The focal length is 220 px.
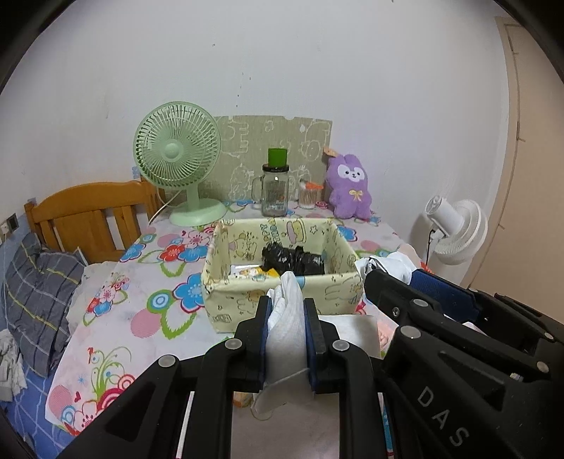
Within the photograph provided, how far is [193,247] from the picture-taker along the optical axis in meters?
0.45

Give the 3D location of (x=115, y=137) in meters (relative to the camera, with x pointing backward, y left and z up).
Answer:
(-0.510, 0.585, 0.379)

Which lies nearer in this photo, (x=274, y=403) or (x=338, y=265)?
(x=274, y=403)

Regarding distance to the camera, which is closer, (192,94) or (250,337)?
(250,337)

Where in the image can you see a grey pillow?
[35, 297]

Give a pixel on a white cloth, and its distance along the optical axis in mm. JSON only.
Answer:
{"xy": [286, 325], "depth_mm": 92}

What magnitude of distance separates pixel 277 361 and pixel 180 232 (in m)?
0.51

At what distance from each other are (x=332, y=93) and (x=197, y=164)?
0.47m

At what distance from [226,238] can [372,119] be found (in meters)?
0.63

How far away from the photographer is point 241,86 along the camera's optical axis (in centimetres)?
51.5

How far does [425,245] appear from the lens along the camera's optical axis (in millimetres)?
907

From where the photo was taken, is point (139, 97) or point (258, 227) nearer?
point (258, 227)

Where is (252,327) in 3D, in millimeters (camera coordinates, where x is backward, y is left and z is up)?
(-87, 13, -34)

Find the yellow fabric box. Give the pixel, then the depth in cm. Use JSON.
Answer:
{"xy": [239, 282], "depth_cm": 22.1}

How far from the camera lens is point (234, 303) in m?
0.24

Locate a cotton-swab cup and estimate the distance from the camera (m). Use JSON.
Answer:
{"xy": [310, 196], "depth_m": 0.644}

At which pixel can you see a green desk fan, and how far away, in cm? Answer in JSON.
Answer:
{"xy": [179, 162], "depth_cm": 41.3}

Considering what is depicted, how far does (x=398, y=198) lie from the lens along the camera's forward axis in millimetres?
767

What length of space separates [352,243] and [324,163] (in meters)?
0.33

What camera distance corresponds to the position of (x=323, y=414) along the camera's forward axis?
182 millimetres

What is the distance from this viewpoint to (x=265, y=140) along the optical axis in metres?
0.62

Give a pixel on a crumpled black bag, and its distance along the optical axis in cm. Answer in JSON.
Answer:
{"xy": [292, 258], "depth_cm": 34.6}

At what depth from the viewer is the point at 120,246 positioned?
2.349ft
